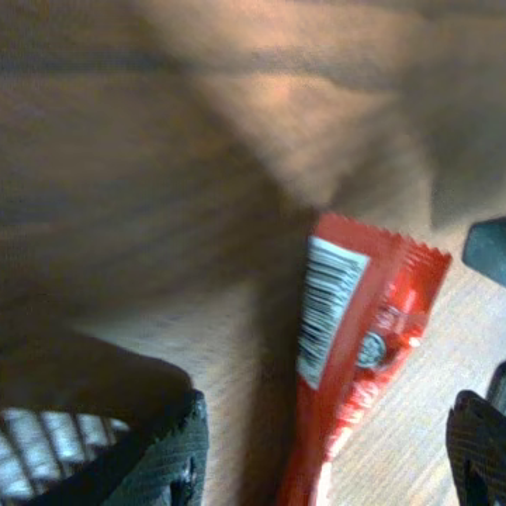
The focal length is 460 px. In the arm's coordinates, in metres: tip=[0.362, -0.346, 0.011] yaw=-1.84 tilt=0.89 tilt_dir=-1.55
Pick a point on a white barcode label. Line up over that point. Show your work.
White barcode label: pixel (336, 264)
Spot straight below the gripper: (254, 383)
Gap right in the picture ≈ 0.016 m
Gap up in the picture ≈ 0.028 m
Picture right, in the arm's axes = (cos(yaw), sin(yaw)) = (cos(-1.84), sin(-1.84)) = (-0.266, -0.964)
Picture up, in the arm's axes = (-sin(yaw), cos(yaw)) = (0.964, -0.266)
Move = gap right × picture right + gap up × picture up = 0.016 × (-0.266, -0.964) + 0.028 × (0.964, -0.266) = (0.023, -0.023) m
Target = tip + move = (0.362, -0.346) + (0.023, -0.023) = (0.385, -0.369) m
Distance to move = √(0.023² + (-0.023)²) = 0.033 m
Lined up already (within 0.02 m)? 0.033 ≥ 0.02, so no
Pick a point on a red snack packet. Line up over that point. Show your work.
Red snack packet: pixel (377, 271)
Spot straight below the gripper: (254, 383)
Gap right in the picture ≈ 0.016 m
Gap up in the picture ≈ 0.028 m
Picture right, in the arm's axes = (cos(yaw), sin(yaw)) = (cos(-1.84), sin(-1.84)) = (-0.266, -0.964)
Picture up, in the arm's axes = (-sin(yaw), cos(yaw)) = (0.964, -0.266)
Move = gap right × picture right + gap up × picture up = 0.016 × (-0.266, -0.964) + 0.028 × (0.964, -0.266) = (0.023, -0.023) m
Target = tip + move = (0.362, -0.346) + (0.023, -0.023) = (0.385, -0.369) m
Distance to move = √(0.023² + (-0.023)²) = 0.033 m
Lined up already (within 0.02 m)? 0.033 ≥ 0.02, so no
